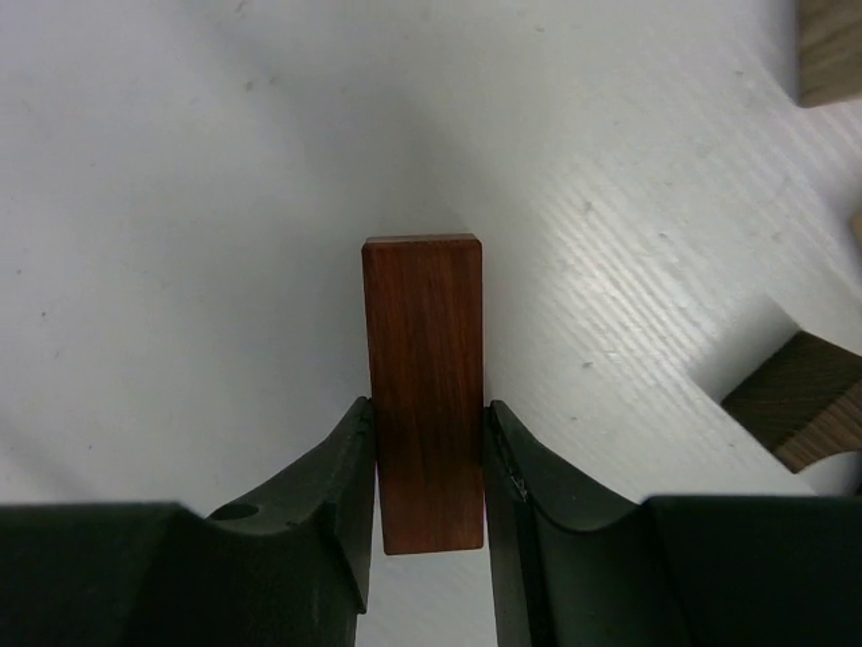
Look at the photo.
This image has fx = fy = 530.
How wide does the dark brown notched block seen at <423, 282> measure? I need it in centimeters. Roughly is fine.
About 3 centimeters.
